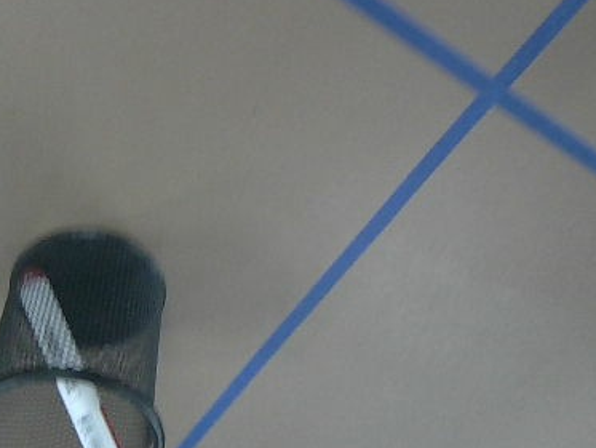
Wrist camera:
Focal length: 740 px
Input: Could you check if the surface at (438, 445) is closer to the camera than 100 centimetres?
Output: yes
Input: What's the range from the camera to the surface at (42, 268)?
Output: From where the picture was taken, the surface at (42, 268) is about 38 centimetres away.
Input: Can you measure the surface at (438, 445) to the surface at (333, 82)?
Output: The surface at (438, 445) and the surface at (333, 82) sit about 29 centimetres from each other.
